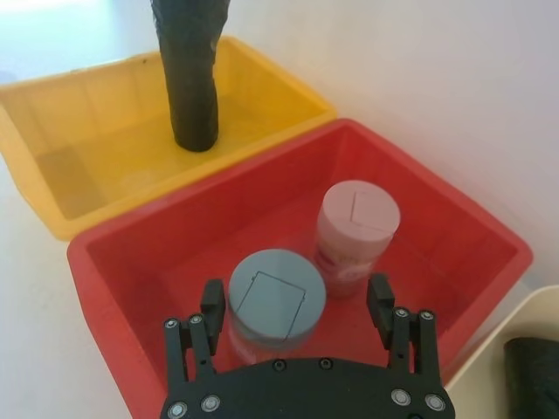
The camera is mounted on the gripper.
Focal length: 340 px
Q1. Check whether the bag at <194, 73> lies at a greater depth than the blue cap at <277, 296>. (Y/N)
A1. Y

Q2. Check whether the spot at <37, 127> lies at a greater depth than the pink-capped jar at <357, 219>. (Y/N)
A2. Y

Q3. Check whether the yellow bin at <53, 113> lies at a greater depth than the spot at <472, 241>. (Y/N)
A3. Y

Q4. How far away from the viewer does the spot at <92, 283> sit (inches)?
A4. 6.9 inches

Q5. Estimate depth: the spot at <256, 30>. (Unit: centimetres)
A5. 42.5 centimetres

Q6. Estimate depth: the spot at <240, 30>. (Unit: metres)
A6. 0.448 metres

